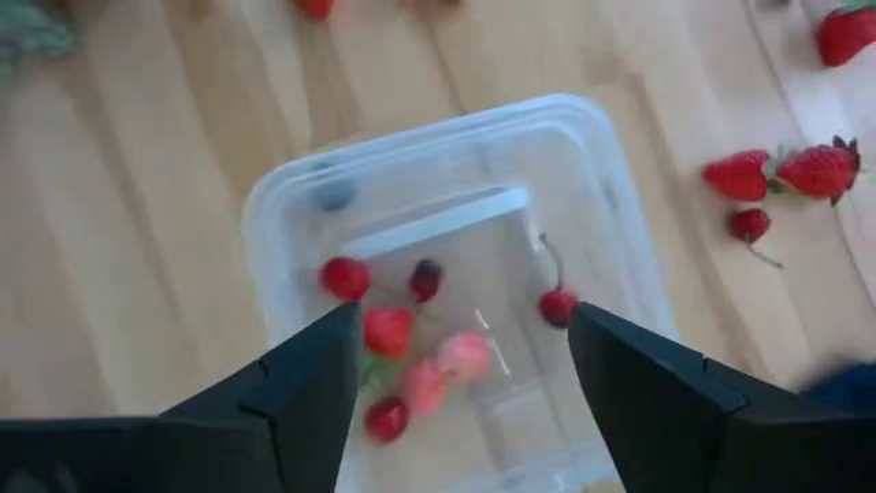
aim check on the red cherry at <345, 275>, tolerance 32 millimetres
No.
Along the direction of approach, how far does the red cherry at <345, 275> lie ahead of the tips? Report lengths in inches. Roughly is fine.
5 inches.
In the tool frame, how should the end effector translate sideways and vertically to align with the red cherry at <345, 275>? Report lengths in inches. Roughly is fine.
2 inches to the left / 2 inches down.
